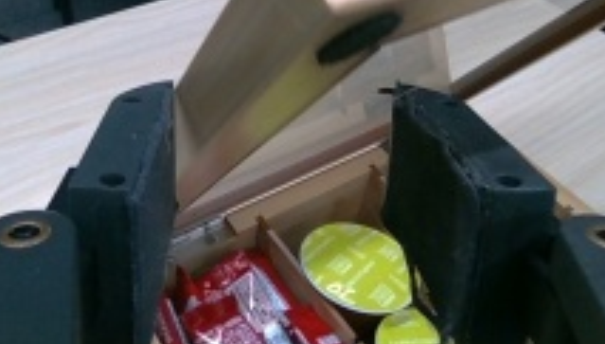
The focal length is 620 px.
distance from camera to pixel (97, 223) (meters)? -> 0.073 m
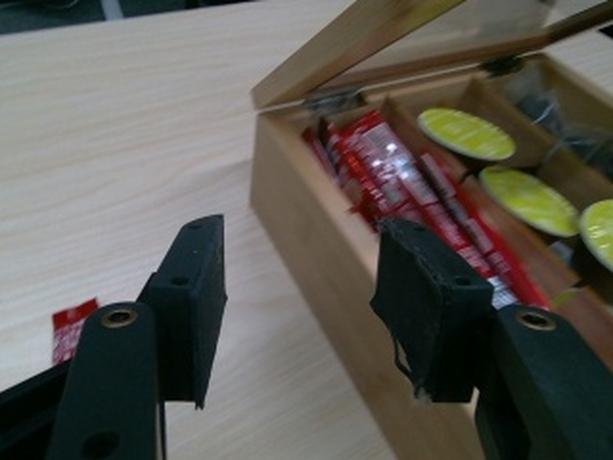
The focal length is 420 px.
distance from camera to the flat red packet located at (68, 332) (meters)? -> 0.206 m
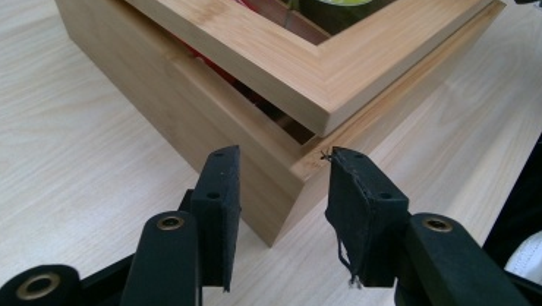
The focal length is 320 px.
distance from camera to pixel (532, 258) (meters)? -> 0.217 m
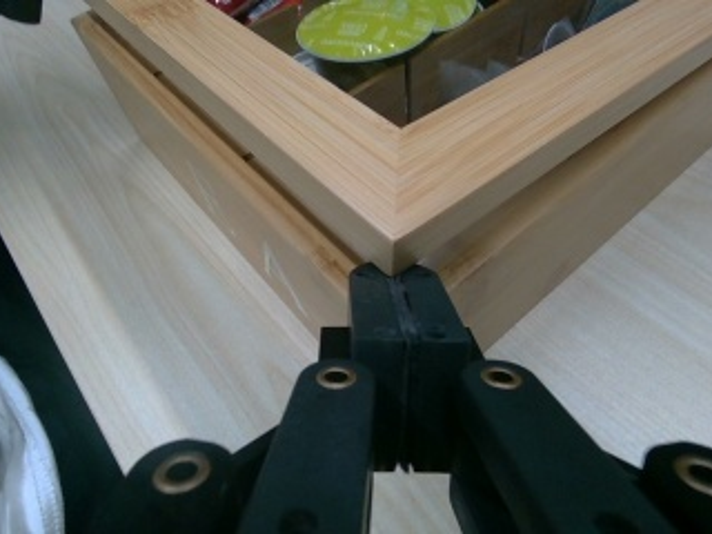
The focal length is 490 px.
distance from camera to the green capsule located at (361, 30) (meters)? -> 0.180 m
